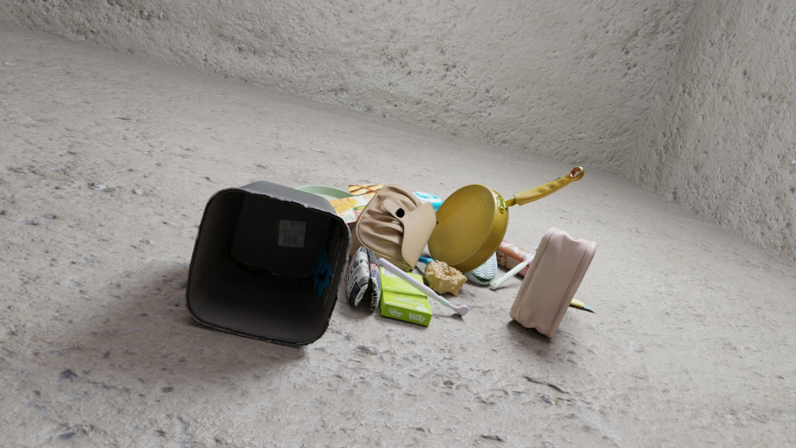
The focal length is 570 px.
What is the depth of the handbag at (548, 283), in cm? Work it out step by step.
Edge pixels: (568, 233), (526, 328)
True size across the view ≈ 19.9 cm
Size in pixels = √((568 - 526)² + (328 - 233)²) = 104 px
Depth = focal length × true size / size in pixels = 570 × 19.9 / 104 = 109.1 cm
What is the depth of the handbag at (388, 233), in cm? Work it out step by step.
Edge pixels: (411, 191), (378, 257)
True size across the view ≈ 14.8 cm
Size in pixels = √((411 - 378)² + (257 - 191)²) = 74 px
Depth = focal length × true size / size in pixels = 570 × 14.8 / 74 = 114.0 cm
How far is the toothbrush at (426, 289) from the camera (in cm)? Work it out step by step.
Edge pixels: (377, 259), (467, 313)
True size across the view ≈ 18.3 cm
Size in pixels = √((467 - 377)² + (313 - 259)²) = 105 px
Depth = focal length × true size / size in pixels = 570 × 18.3 / 105 = 99.3 cm
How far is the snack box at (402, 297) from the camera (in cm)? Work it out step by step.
Edge pixels: (380, 267), (427, 326)
True size across the view ≈ 13.3 cm
Size in pixels = √((427 - 380)² + (326 - 267)²) = 75 px
Depth = focal length × true size / size in pixels = 570 × 13.3 / 75 = 101.1 cm
